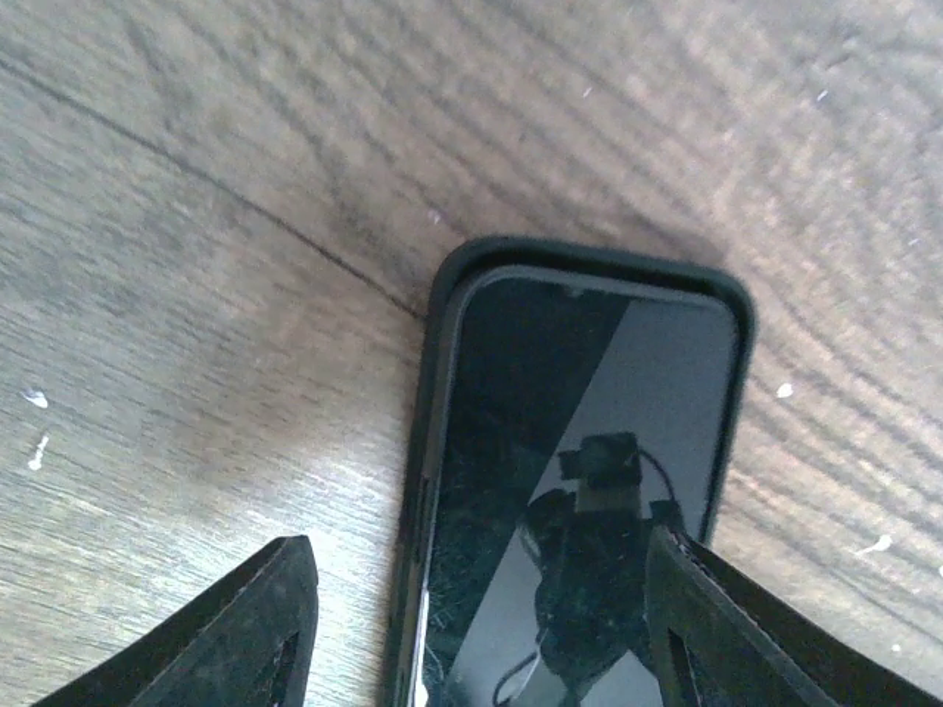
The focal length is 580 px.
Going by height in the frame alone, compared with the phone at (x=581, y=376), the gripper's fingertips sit lower.
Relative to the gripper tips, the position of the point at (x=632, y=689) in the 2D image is lower.
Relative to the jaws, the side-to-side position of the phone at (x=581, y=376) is 2.2 centimeters right.
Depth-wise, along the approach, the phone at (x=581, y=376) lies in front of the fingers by 3.9 centimeters.
